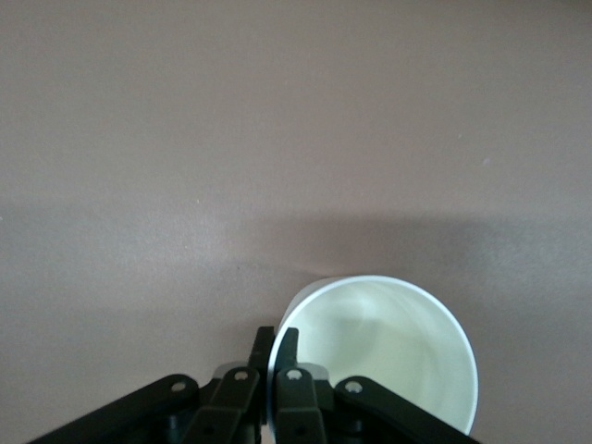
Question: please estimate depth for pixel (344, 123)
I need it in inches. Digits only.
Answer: 8.6

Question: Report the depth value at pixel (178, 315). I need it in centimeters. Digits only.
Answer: 21.4

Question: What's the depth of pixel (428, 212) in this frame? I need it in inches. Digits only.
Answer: 8.5

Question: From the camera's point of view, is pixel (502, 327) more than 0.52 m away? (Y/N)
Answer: N

